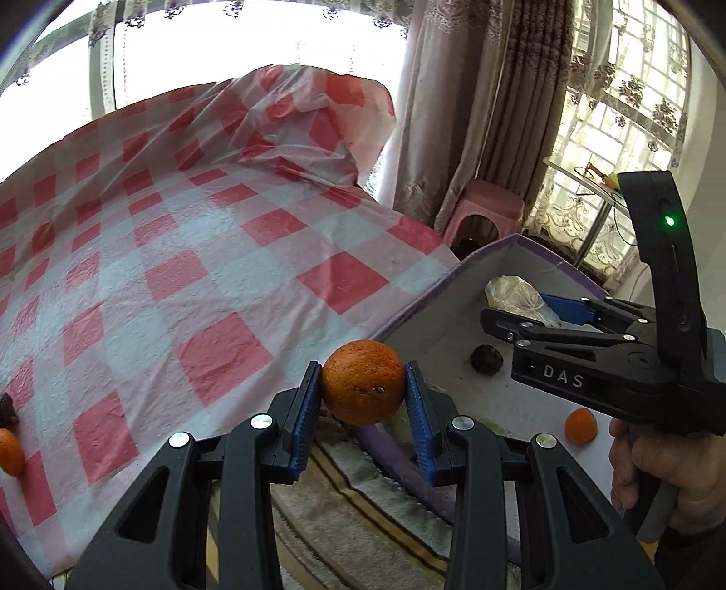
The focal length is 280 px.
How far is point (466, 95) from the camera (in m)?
0.756
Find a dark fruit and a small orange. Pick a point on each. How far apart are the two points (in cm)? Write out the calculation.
Dark fruit: at (485, 359), depth ~ 29.7 cm
Small orange: at (364, 381), depth ~ 10.4 cm
Gap in the image plane ~ 14.4 cm
Depth gap = 29.7 - 10.4 = 19.3 cm
Straight-line distance = sqrt(gap in the image plane**2 + depth gap**2) = sqrt(14.4**2 + 19.3**2) = 24.1 cm
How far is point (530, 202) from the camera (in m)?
1.267
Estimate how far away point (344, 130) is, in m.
0.322
